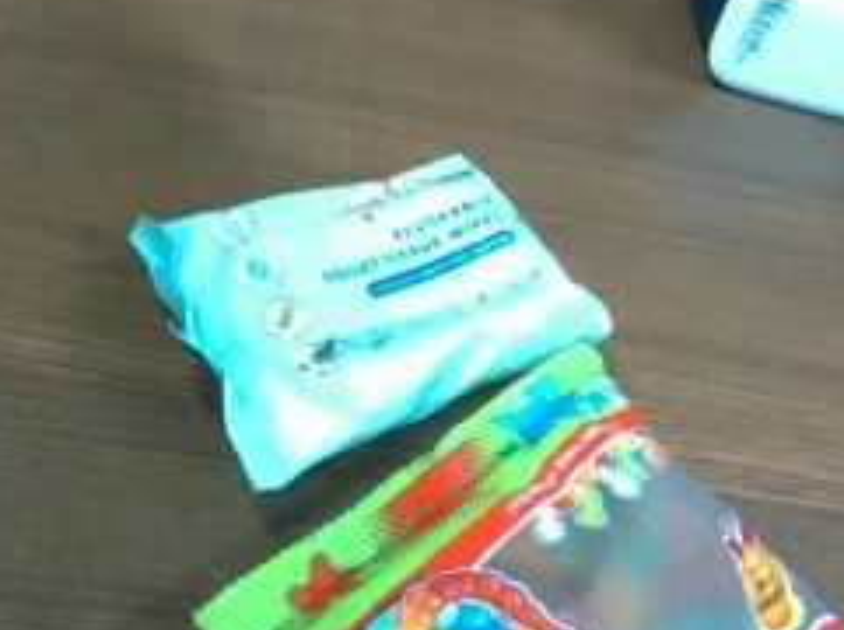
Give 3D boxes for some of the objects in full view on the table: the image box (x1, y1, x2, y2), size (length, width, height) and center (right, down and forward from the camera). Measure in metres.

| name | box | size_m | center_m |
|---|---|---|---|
| gummy candy bag | [130, 154, 609, 490] | [0.115, 0.076, 0.034] | [-0.013, -0.001, 0.318] |

